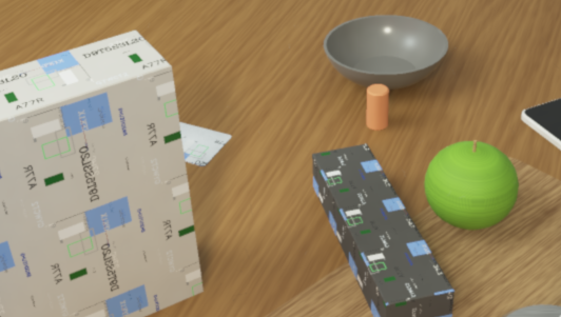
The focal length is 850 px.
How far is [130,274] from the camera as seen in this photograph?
0.604 meters

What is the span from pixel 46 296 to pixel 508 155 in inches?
16.83

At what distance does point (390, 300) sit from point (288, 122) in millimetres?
291

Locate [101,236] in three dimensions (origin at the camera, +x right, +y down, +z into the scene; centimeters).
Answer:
(-12.2, 5.3, 57.3)

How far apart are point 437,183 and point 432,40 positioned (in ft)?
0.895

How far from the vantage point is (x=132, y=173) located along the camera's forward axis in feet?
1.835

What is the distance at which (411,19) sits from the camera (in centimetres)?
91.3

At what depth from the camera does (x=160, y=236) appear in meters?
0.601

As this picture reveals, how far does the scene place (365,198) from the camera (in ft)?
2.207

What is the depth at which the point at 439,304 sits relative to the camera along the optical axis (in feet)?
1.949

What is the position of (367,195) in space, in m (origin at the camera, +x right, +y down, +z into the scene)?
(0.069, 0.029, 0.676)

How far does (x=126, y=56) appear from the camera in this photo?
54.4cm

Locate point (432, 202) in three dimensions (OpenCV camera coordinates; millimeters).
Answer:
(120, 35, 677)

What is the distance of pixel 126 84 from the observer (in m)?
0.522

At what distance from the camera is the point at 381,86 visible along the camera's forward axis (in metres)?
0.801
